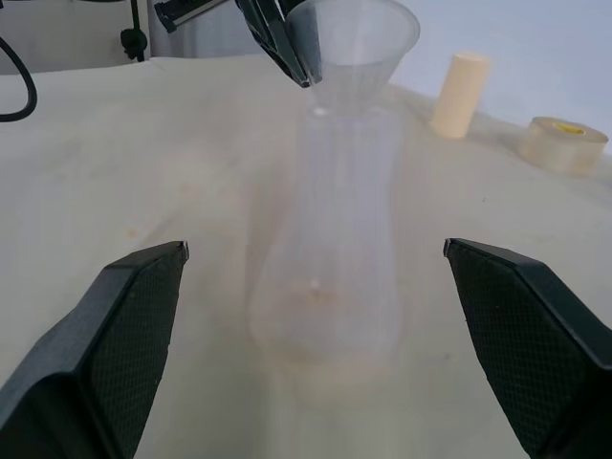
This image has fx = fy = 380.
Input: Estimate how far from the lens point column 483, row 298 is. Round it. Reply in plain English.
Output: Looks like 3 inches.
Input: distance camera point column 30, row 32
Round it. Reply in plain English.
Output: 34 inches.
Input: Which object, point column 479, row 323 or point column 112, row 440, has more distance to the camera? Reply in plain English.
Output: Point column 479, row 323 is the more distant one.
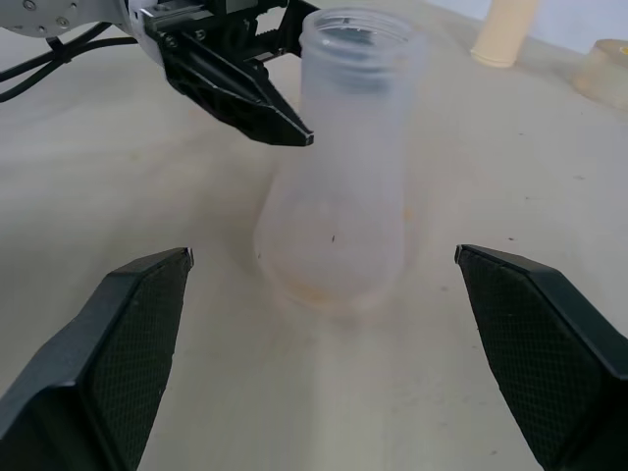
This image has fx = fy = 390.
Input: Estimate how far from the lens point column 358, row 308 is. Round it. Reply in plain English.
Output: Looks like 8 inches.
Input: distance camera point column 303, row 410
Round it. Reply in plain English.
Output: 7 inches.
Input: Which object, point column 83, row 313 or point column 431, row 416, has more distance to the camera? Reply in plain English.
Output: Point column 431, row 416 is the more distant one.
